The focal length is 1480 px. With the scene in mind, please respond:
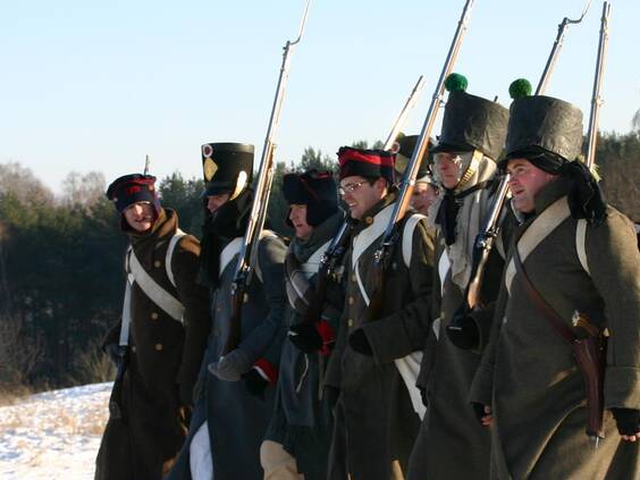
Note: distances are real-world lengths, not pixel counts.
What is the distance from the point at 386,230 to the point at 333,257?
0.42 m

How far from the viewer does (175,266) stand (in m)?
8.32

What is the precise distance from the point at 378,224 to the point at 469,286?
85 cm

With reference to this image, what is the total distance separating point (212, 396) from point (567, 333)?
9.06 ft

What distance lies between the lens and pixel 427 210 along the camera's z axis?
805cm

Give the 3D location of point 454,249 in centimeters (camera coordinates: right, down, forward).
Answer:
(61, 4, 670)

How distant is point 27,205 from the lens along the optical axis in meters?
55.3

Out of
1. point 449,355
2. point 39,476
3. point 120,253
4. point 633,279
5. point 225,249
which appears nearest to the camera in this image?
point 633,279

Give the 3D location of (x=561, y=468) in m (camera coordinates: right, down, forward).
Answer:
(0.92, 0.87, 5.61)

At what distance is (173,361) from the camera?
838 centimetres

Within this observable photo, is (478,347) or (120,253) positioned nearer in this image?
(478,347)

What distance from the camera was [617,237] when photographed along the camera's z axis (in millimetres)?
5648

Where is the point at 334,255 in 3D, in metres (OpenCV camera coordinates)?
(0.07, 0.08, 7.35)

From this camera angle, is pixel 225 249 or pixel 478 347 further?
pixel 225 249

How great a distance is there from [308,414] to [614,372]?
2.21 metres

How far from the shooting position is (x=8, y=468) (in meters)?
13.0

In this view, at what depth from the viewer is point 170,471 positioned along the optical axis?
802 cm

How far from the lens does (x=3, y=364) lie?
45215 mm

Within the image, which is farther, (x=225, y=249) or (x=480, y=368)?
(x=225, y=249)

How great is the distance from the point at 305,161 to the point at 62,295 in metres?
18.8

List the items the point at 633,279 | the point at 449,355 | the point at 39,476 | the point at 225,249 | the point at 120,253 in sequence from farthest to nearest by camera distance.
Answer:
the point at 120,253 > the point at 39,476 > the point at 225,249 > the point at 449,355 > the point at 633,279

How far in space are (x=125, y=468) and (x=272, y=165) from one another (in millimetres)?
1866

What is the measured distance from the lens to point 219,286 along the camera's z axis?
8100 mm
